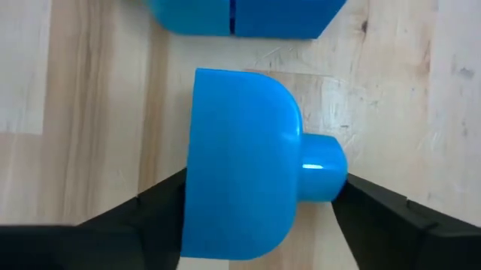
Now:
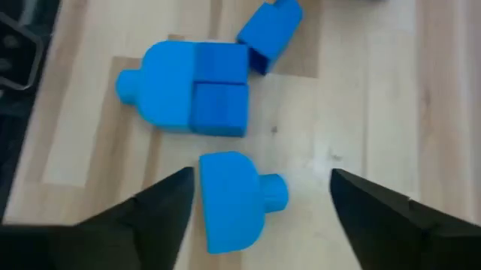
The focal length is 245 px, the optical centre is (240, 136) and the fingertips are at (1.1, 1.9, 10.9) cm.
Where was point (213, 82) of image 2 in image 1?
out of view
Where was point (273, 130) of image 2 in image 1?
[364, 26]
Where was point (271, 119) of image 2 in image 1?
[362, 7]
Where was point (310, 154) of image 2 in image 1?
[422, 68]
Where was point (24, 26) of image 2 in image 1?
out of view
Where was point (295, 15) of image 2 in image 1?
out of view
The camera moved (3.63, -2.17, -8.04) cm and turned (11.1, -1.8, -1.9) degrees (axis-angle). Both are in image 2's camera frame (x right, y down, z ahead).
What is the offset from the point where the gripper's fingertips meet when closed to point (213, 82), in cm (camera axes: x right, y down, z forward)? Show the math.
In image 1: out of view, so can't triangulate
Depth ≈ 17.3 cm
Right of the camera = (x - centre x) * depth / focal length = (213 - 240) * 17.3 / 245 = -1.9 cm
Down from the camera = (y - centre y) * depth / focal length = (82 - 136) * 17.3 / 245 = -3.8 cm
From the fingertips = (right, down, depth) - fingertips = (-1.9, -3.8, 17.3) - (1.1, 1.9, 10.9) = (-3.0, -5.7, 6.4) cm
Between the fingers? no
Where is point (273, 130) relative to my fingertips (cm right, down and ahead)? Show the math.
In image 1: (364, 26)
Lens distortion: small
Without the rotation = (364, 26) rotated by (-11.1, 1.8, 1.9) degrees = (368, 82)
Parallax in x = 368 - 273 = 95 px
Pixels from centre = 368 - 240 = 128 px
Depth = (focal length * move right - pixels from centre * move ahead) / parallax = (245 * 3.63 - 128 * (-8.04)) / 95 = (889.35 - (-1029.12)) / 95 = 1918.47 / 95 = 20.2 cm
Right of the camera = (x - centre x) * depth / focal length = (273 - 240) * 20.2 / 245 = 2.7 cm
Down from the camera = (y - centre y) * depth / focal length = (130 - 136) * 20.2 / 245 = -0.5 cm
From the fingertips = (right, down, depth) - fingertips = (2.7, -0.5, 20.2) - (1.1, 1.9, 10.9) = (1.6, -2.4, 9.3) cm
Between the fingers? no
